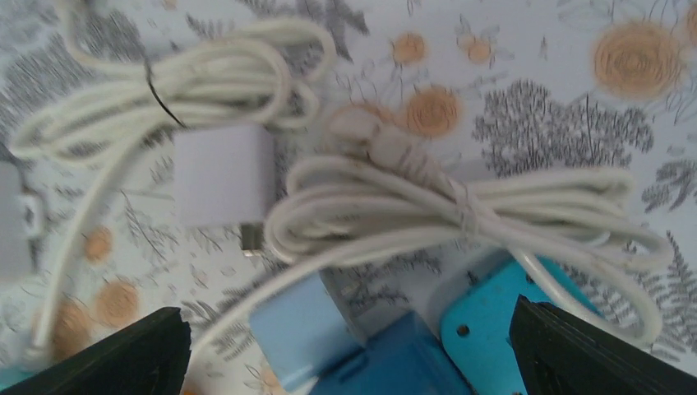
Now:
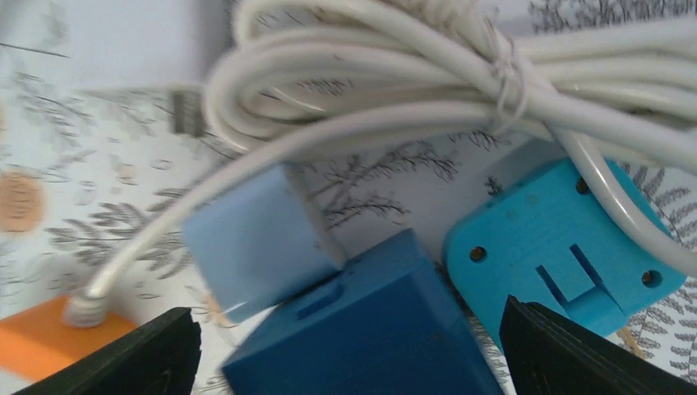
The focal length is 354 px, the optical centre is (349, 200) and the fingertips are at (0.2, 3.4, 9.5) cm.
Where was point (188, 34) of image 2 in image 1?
[255, 188]
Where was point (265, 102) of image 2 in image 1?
[305, 228]
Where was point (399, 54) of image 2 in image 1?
[394, 200]
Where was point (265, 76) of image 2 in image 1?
[308, 217]
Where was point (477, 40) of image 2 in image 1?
[444, 189]
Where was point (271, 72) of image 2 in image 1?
[311, 212]
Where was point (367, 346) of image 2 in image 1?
out of view
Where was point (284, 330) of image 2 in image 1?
[332, 391]
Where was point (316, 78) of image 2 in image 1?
[341, 215]
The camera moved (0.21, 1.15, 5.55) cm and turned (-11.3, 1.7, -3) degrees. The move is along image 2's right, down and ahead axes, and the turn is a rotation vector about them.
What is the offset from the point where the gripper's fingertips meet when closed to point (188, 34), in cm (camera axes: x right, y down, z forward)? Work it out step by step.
Match in image 1: (255, 188)
Lens distortion: small
With the camera's turn undone = (255, 188) rotated by (11.3, -1.7, 3) degrees = (243, 111)
Shift in y = 111 − 34 = 77 px
Pixels from centre = 111 − 200 = -89 px
Depth = (focal length × move down − pixels from centre × move ahead) / shift = (354 × 1.15 − (-89) × 5.55) / 77 = (407.1 − (-493.95)) / 77 = 901.05 / 77 = 11.7 cm
Right of the camera = (x − centre x) × depth / focal length = (188 − 349) × 11.7 / 354 = -5.3 cm
Down from the camera = (y − centre y) × depth / focal length = (34 − 200) × 11.7 / 354 = -5.5 cm
Offset = (right, down, depth) − fingertips = (-5.3, -5.5, 11.7) − (0.2, 3.4, 9.5) = (-5.5, -8.9, 2.2) cm
Between the fingers? no
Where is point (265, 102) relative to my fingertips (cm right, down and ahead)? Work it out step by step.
Match in image 1: (305, 228)
Lens distortion: small
With the camera's turn undone = (305, 228) rotated by (11.3, -1.7, 3) degrees = (294, 155)
Shift in y = 155 − 102 = 53 px
Pixels from centre = 155 − 200 = -45 px
Depth = (focal length × move down − pixels from centre × move ahead) / shift = (354 × 1.15 − (-45) × 5.55) / 53 = (407.1 − (-249.75)) / 53 = 656.85 / 53 = 12.4 cm
Right of the camera = (x − centre x) × depth / focal length = (265 − 349) × 12.4 / 354 = -2.9 cm
Down from the camera = (y − centre y) × depth / focal length = (102 − 200) × 12.4 / 354 = -3.4 cm
Offset = (right, down, depth) − fingertips = (-2.9, -3.4, 12.4) − (0.2, 3.4, 9.5) = (-3.1, -6.8, 2.9) cm
Between the fingers? no
